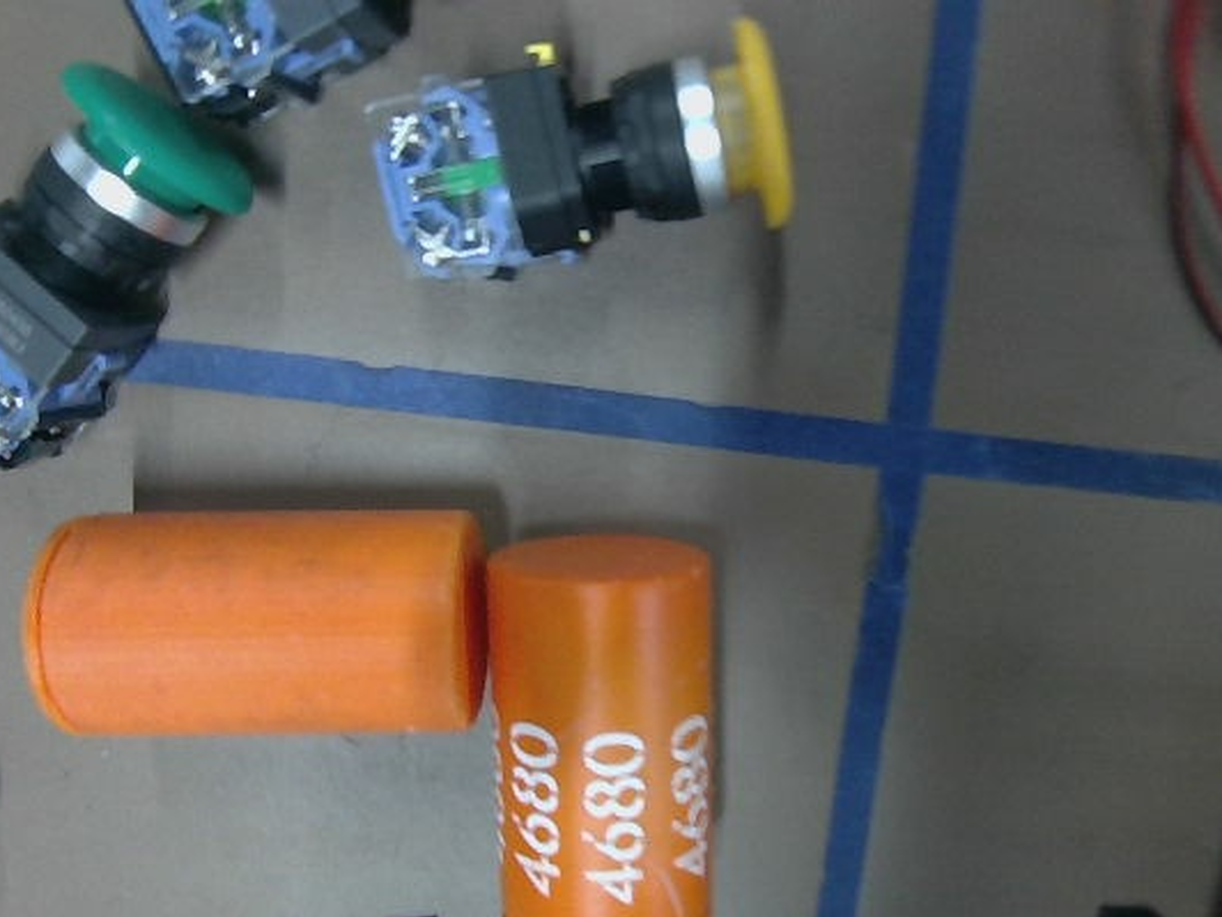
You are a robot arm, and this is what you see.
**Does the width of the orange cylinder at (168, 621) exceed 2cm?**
yes

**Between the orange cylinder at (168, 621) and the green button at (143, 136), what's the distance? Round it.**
9cm

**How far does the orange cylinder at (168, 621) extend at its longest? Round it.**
9cm

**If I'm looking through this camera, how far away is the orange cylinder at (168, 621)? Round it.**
20cm

